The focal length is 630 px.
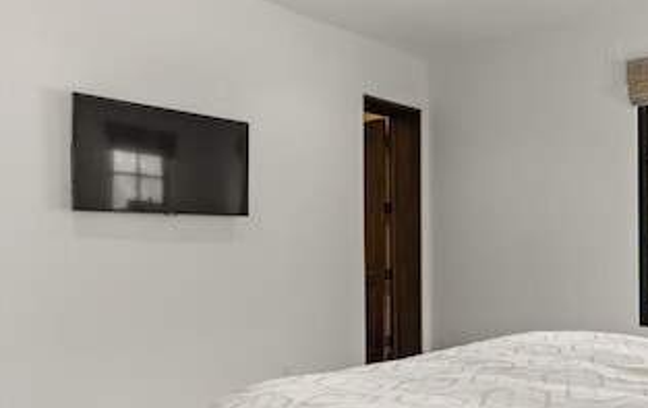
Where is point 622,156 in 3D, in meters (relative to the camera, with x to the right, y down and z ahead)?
(1.89, -0.30, 3.83)

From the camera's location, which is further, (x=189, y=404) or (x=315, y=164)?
(x=315, y=164)

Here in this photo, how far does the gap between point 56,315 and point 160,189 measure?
810 mm

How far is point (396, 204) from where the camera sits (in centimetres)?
515

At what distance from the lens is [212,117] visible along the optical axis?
379cm

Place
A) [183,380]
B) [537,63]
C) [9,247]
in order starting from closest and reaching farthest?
[9,247], [183,380], [537,63]

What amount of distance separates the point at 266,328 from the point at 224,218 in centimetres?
74

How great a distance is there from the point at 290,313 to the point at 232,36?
176cm

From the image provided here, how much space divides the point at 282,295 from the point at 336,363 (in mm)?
686

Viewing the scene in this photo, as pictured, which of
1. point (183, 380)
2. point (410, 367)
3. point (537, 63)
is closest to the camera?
point (410, 367)

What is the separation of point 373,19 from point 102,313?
2.52 meters

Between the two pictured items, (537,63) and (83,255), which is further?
(537,63)

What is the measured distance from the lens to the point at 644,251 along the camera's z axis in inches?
146

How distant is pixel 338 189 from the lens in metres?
4.46

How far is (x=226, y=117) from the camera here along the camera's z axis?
3880mm

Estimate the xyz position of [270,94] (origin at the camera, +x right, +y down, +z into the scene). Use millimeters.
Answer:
(-325, -691, 4111)

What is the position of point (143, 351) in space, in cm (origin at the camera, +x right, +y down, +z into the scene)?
(-94, 79, 344)

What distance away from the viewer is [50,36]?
3237 mm

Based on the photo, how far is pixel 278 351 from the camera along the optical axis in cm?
403

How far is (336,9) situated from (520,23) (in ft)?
4.15

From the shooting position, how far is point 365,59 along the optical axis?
15.4 feet

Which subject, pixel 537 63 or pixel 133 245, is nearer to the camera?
pixel 133 245

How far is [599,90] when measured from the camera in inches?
157
